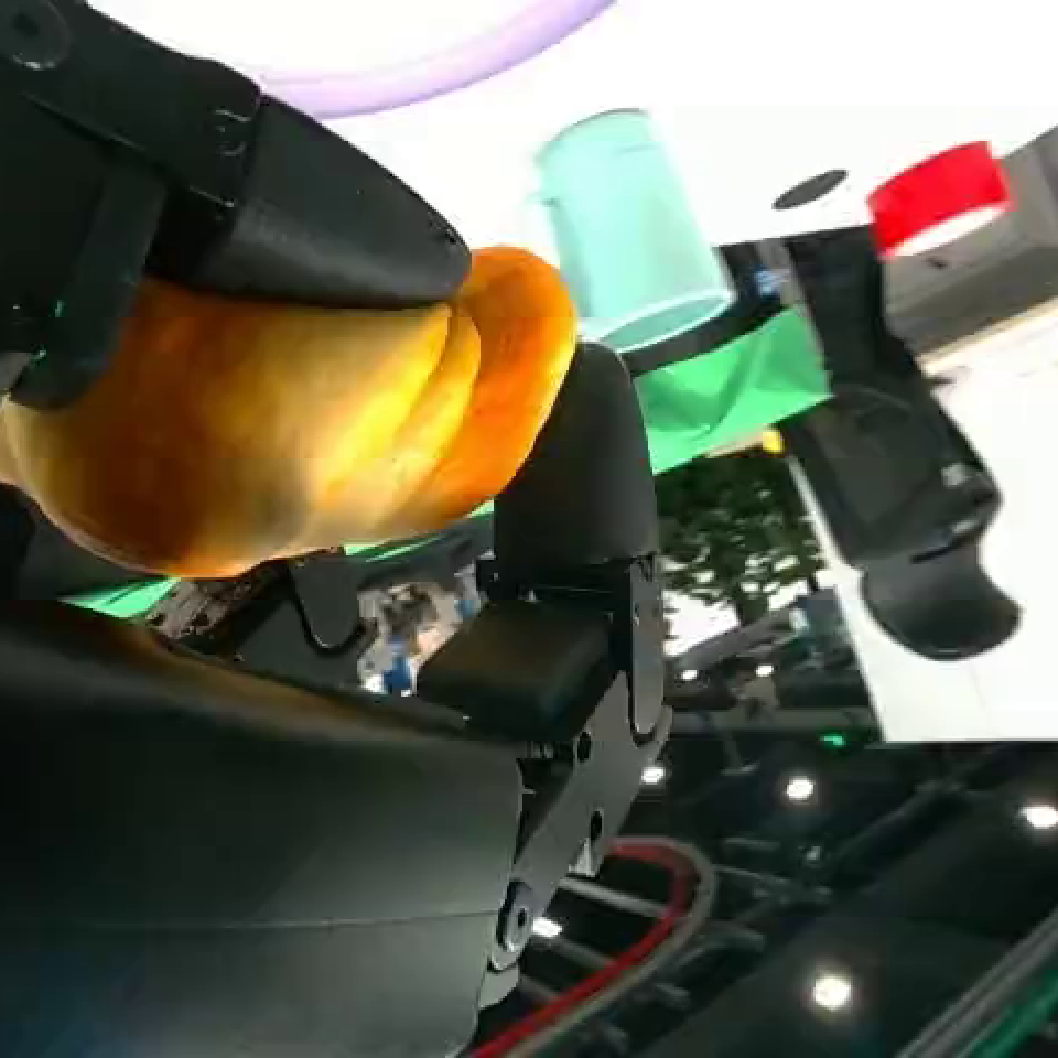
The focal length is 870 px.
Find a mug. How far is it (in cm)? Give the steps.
Location: (633, 221)
Endpoints: (581, 122), (669, 337)
Apparent span = sqrt((669 - 581)^2 + (337 - 122)^2) = 232 px
Physical span ≈ 11.1 cm
Distance = focal length * physical span / apparent span = 870 * 11.1 / 232 = 41.6 cm
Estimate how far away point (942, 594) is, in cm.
143.1
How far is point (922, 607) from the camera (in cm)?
143.0
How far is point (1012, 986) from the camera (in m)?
2.79
